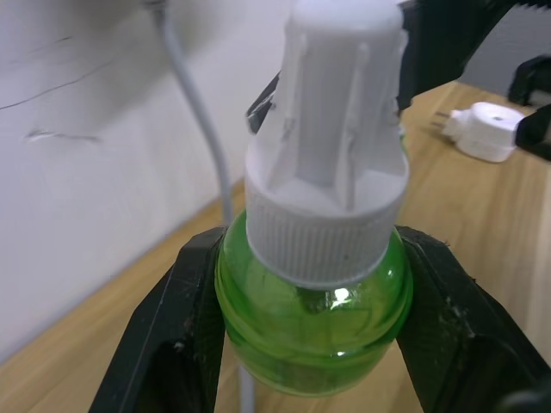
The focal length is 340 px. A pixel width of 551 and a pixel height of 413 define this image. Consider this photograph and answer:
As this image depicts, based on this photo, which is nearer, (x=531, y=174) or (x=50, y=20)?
(x=50, y=20)

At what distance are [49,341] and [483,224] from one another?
315 millimetres

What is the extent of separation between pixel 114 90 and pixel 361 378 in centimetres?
15.7

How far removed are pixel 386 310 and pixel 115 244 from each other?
180mm

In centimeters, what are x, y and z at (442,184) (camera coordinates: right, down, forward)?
(15.5, -1.9, 31.4)

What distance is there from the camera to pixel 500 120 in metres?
0.344

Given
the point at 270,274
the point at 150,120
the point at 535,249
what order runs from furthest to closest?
the point at 535,249 > the point at 150,120 > the point at 270,274

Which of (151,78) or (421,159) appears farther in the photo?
(421,159)

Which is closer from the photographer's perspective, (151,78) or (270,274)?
(270,274)

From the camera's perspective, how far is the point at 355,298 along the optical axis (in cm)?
6.3

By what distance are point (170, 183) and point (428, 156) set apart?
26.1cm

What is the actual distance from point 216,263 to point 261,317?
16 mm

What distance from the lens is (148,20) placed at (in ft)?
0.499

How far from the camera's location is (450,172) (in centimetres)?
32.9

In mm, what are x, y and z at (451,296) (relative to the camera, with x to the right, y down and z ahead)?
(32, 17, 62)

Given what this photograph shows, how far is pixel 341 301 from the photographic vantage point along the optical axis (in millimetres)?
62

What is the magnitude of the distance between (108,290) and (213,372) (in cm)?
17.0

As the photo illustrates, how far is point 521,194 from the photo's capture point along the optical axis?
12.30 inches

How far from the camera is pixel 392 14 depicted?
1.96 inches

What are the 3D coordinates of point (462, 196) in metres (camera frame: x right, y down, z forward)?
(0.169, -0.007, 0.303)

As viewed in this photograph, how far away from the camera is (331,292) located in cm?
6.2

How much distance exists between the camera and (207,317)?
6.4 centimetres

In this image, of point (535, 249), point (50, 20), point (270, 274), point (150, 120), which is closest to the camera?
point (270, 274)
